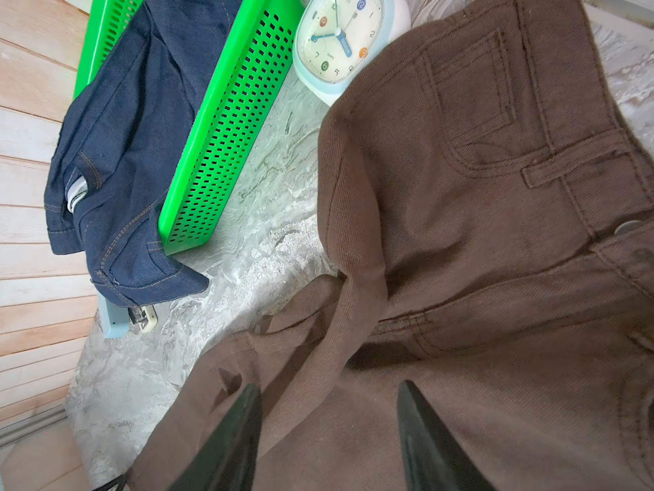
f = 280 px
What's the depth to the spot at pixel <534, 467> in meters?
0.181
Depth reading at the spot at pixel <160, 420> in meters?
0.470
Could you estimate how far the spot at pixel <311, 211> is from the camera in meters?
0.294
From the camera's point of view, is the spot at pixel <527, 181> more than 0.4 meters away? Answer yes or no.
no
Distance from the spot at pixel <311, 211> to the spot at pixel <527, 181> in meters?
0.187
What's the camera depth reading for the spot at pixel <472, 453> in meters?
0.198
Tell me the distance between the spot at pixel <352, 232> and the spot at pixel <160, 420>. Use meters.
0.507
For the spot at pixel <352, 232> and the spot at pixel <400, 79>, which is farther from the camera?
spot at pixel <400, 79>
